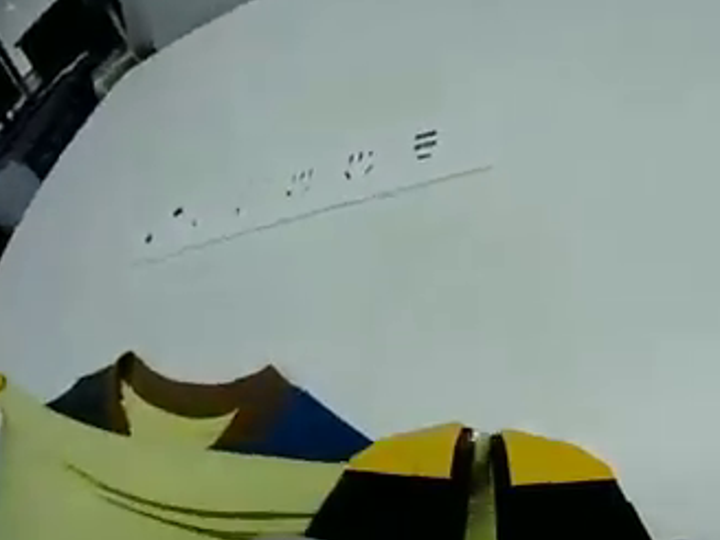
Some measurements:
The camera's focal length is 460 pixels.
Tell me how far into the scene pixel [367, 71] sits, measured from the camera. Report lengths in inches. From where the picture was taken, pixel [367, 71] is about 14.0in away.
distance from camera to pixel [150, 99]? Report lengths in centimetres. The range from the camera to pixel [150, 99] is 60.8cm.
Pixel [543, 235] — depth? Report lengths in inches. Measured from the camera, pixel [543, 235] is 7.6in away.
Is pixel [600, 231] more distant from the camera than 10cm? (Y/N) Y
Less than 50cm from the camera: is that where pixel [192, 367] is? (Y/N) Y
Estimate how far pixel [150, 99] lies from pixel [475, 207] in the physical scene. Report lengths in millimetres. The real-world distance between pixel [475, 207] and pixel [150, 99] is approximately 581mm.
